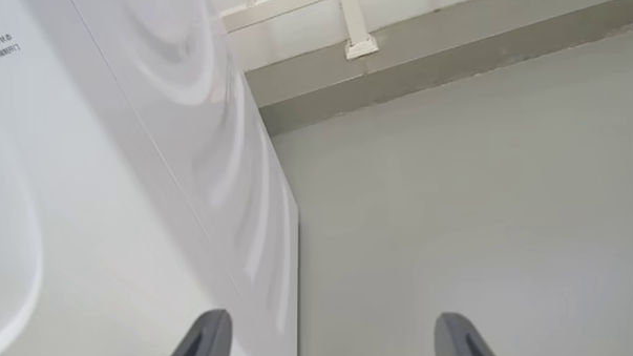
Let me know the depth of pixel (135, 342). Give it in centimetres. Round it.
43 centimetres
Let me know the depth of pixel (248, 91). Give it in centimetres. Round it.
70 centimetres
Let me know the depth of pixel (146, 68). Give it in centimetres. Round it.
40 centimetres
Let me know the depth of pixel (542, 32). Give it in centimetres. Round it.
96 centimetres
